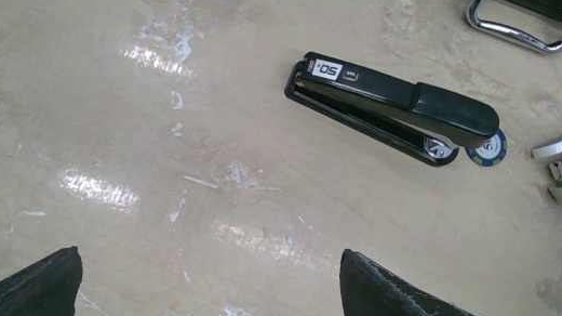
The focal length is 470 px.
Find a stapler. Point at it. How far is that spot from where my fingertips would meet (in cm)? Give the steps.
Where the fingertips would meet: pixel (210, 260), depth ≈ 14.8 cm
Stapler: pixel (420, 117), depth ≈ 32.1 cm
Forward = object depth − fingertip depth = 32.1 − 14.8 = 17.3 cm
Right of the fingertips ≈ 13.6 cm
Down from the fingertips ≈ -7.0 cm
Distance = √(forward² + right² + down²) = √(17.3² + 13.6² + (-7.0)²) = 23.1 cm
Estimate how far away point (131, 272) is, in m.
0.33
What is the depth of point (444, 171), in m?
0.39
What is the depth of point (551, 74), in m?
0.42
